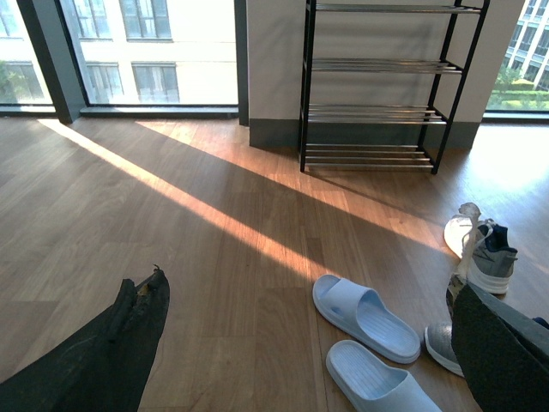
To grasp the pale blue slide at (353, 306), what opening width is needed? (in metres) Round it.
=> 0.10 metres
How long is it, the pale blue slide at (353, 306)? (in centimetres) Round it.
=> 23 centimetres
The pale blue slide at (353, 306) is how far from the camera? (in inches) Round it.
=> 26 inches
